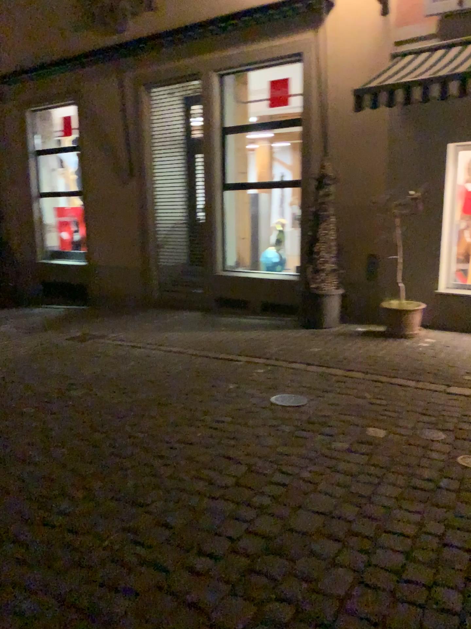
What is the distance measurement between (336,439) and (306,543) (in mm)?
1191

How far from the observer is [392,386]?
14.7 feet

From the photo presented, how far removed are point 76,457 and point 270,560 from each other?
148cm

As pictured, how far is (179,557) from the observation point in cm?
214

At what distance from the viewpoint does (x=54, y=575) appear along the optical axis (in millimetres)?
2039

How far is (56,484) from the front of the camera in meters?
2.78

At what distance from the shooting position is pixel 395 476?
9.47 feet

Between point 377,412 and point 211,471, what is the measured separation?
1.55 metres

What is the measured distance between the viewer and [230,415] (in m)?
3.82

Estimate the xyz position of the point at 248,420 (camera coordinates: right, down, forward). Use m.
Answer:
(0.10, 0.81, 3.72)

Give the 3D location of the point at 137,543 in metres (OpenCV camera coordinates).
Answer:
(-0.42, 1.02, 2.24)

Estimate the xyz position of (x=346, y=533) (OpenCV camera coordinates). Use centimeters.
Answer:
(50, 101, 232)

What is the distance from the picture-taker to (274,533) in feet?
7.60

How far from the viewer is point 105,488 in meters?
2.71

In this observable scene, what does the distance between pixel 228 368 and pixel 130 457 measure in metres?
1.92

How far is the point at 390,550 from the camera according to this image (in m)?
2.20
